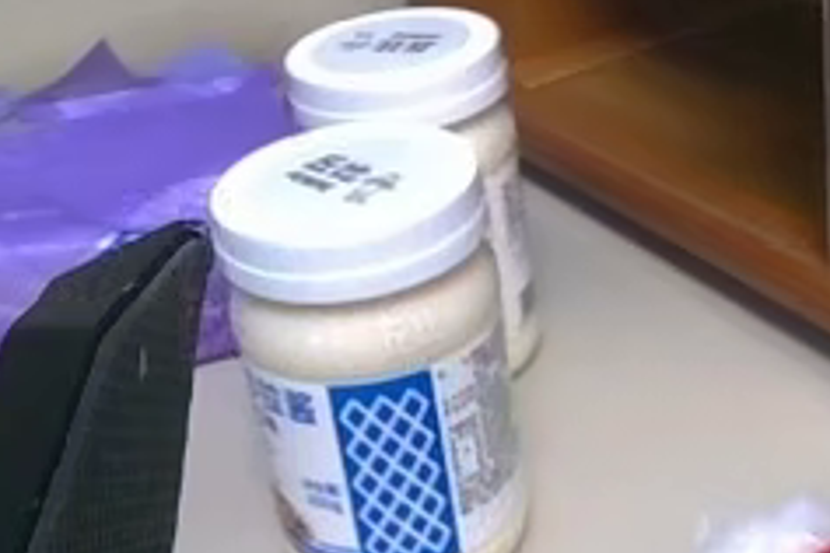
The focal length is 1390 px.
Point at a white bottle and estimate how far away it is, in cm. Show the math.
Position in the image: (348, 225)
Opposite edges: (253, 388), (501, 347)
Size in the image = sqrt((501 - 253)^2 + (388 - 347)^2) = 251 px
True size: about 5.2 cm
Distance = focal length * true size / size in the image = 1390 * 5.2 / 251 = 28.8 cm
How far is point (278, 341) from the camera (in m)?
0.279
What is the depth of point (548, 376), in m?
0.379
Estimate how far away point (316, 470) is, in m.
0.289
